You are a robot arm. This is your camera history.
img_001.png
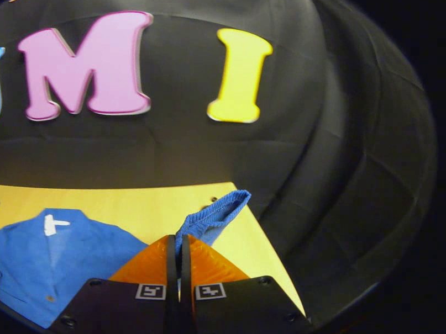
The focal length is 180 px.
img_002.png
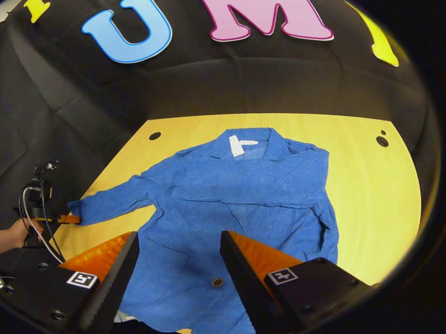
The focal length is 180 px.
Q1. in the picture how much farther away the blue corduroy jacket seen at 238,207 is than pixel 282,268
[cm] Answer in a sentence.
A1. Along the optical axis, the blue corduroy jacket seen at 238,207 is offset behind pixel 282,268 by 29.0 cm.

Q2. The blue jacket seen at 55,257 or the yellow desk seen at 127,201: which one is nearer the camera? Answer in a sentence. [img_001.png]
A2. Of the blue jacket seen at 55,257 and the yellow desk seen at 127,201, the camera is closer to the blue jacket.

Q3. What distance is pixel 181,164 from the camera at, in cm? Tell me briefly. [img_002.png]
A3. The range from the camera to pixel 181,164 is 53.0 cm.

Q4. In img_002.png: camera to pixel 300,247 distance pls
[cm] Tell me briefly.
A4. The distance between the lens and pixel 300,247 is 28.1 cm.

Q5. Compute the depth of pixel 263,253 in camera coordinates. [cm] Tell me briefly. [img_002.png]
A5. The distance from the camera to pixel 263,253 is 10.7 cm.

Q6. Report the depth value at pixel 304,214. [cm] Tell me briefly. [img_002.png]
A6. The camera is separated from pixel 304,214 by 33.4 cm.

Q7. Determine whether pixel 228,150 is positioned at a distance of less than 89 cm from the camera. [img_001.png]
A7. Yes

